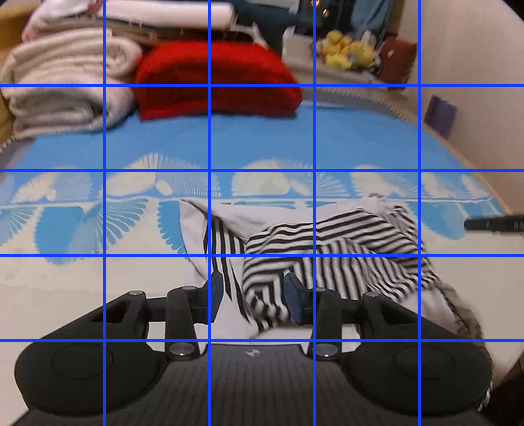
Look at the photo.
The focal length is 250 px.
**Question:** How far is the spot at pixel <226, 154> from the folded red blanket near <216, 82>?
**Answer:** 10.4 inches.

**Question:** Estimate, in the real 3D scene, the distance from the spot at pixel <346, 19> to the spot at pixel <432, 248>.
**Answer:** 77.2 inches.

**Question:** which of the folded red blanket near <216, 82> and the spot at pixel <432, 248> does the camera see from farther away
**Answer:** The folded red blanket near <216, 82>.

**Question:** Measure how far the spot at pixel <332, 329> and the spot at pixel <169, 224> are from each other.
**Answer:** 15.0 inches.

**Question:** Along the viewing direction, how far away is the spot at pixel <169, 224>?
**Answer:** 16.0 inches.

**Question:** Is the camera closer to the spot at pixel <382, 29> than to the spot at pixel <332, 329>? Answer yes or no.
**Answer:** No.

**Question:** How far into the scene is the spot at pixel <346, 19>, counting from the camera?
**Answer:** 54.1 inches.

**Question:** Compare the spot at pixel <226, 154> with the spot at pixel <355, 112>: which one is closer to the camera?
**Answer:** The spot at pixel <226, 154>.

